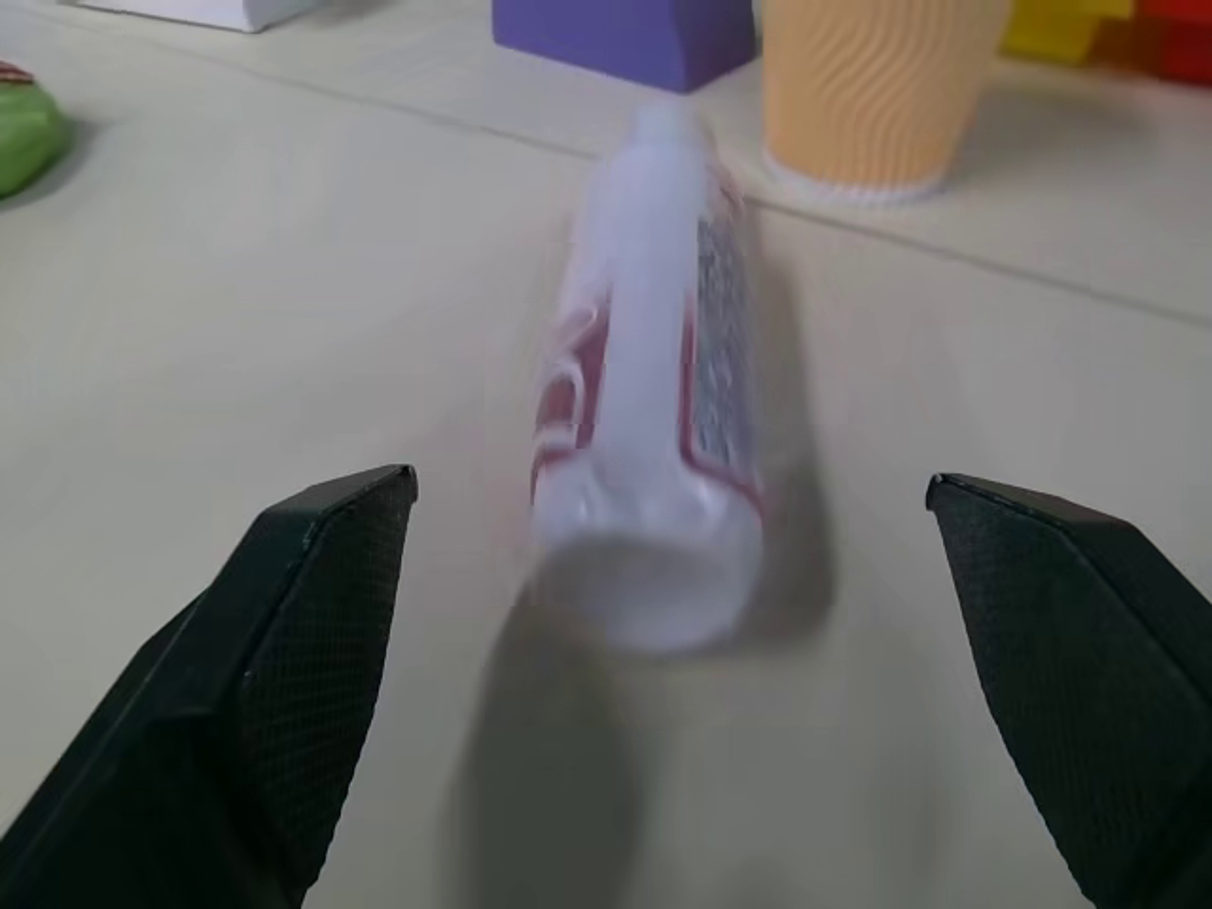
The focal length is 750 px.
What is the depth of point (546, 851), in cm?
9.6
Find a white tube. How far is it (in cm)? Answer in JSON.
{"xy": [656, 408], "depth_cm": 11.1}
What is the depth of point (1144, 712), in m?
0.062
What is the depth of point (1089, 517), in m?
0.076
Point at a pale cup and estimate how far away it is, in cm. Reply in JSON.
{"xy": [875, 84], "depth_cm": 20.3}
